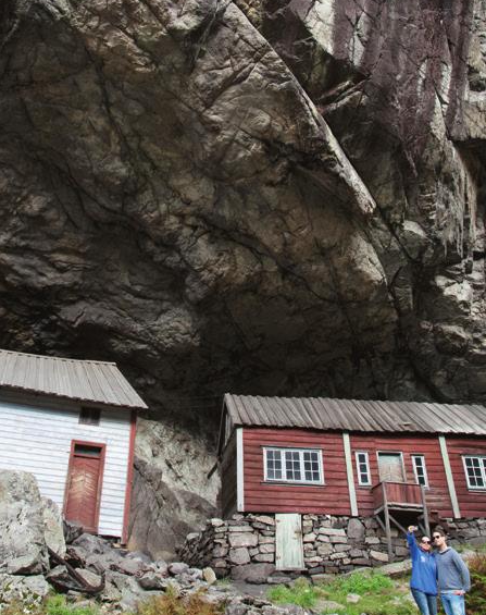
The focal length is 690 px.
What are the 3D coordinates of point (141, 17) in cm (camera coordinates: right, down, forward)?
(-302, -865, 1993)

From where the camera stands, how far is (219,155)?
22265mm

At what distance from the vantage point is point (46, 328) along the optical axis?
88.4ft

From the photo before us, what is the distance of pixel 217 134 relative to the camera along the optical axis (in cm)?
2178

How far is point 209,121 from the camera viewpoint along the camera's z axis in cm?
2156

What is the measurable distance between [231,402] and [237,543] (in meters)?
5.46

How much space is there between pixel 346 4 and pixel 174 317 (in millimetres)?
12893

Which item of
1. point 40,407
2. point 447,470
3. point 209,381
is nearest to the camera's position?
point 40,407

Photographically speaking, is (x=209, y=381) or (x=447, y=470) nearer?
(x=447, y=470)

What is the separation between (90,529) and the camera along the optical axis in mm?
19689

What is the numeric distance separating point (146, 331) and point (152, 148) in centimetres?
756

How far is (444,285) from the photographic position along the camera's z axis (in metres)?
26.9

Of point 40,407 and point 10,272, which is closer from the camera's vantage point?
point 40,407

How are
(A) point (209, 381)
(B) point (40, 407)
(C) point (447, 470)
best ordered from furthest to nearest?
1. (A) point (209, 381)
2. (C) point (447, 470)
3. (B) point (40, 407)

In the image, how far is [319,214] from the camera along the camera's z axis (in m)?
24.0

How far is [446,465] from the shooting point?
2455 centimetres

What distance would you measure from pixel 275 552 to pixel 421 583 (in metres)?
8.54

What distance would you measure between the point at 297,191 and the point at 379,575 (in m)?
11.9

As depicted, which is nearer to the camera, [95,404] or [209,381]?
[95,404]

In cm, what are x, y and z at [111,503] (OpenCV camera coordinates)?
(-377, 554, 2027)

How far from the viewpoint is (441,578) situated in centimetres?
1218

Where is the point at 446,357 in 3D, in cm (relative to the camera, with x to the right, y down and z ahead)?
(816, 195, 2858)

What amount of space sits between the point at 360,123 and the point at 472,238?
24.2ft
